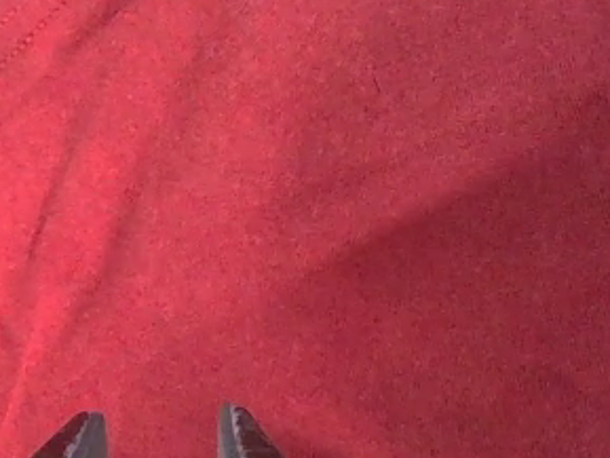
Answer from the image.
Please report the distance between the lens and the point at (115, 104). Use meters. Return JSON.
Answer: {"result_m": 0.185}
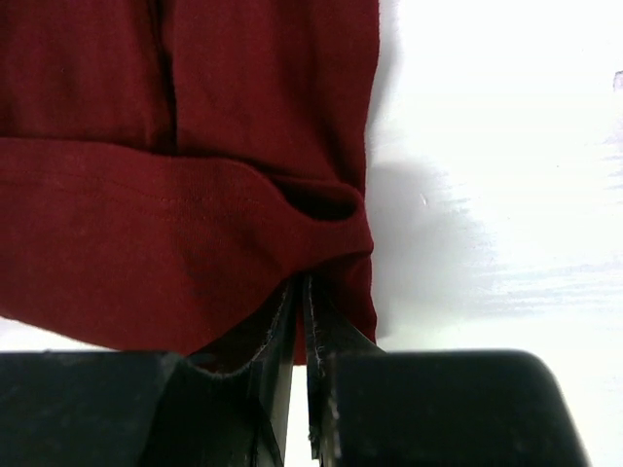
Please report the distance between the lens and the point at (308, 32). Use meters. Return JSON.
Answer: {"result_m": 0.114}
